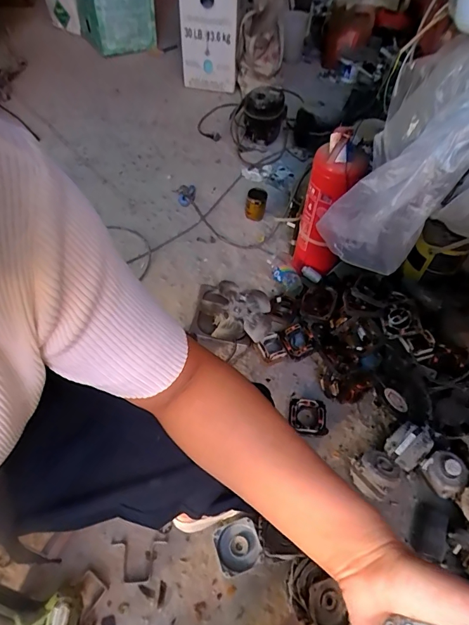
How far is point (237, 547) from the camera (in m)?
0.731
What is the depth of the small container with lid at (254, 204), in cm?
130.4
